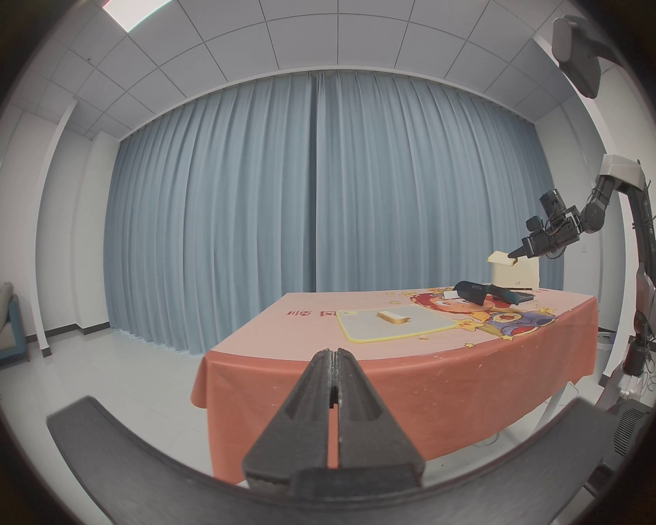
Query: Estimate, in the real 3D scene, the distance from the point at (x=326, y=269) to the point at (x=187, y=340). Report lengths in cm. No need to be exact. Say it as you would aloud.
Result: one hundred fifty-six centimetres
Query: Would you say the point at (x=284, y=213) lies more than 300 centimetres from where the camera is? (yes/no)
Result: no
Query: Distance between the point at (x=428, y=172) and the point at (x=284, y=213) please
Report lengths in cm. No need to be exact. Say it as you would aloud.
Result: one hundred twenty-four centimetres
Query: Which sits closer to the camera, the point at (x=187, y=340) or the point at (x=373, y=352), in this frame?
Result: the point at (x=373, y=352)
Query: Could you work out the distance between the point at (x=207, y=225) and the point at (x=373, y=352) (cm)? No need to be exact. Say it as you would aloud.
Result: one hundred sixty-one centimetres
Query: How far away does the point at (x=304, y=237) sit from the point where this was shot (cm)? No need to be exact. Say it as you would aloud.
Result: one hundred twenty-eight centimetres
